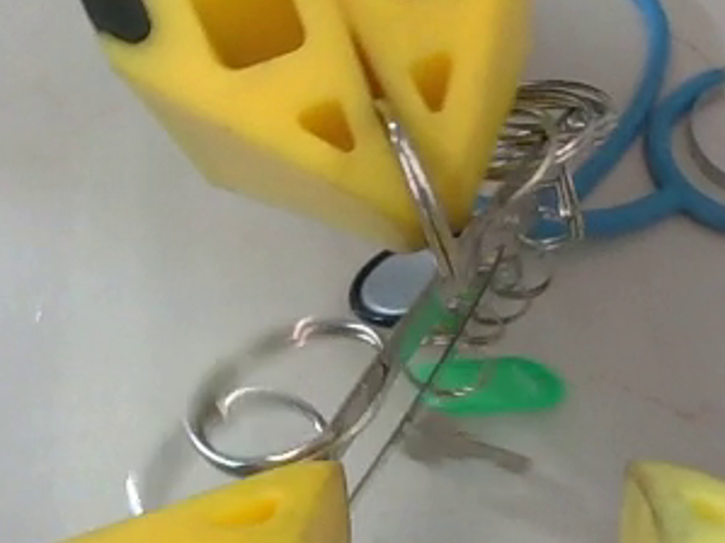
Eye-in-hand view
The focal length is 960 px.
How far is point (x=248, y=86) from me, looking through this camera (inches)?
About 4.0 in from the camera.
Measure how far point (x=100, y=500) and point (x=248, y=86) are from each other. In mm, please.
approx 183 mm
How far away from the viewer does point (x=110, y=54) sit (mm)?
Estimated at 103 mm.
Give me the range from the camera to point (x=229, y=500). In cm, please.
Estimated at 8.6 cm.
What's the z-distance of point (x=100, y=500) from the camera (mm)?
Around 259 mm.
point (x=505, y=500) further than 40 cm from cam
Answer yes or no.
No.
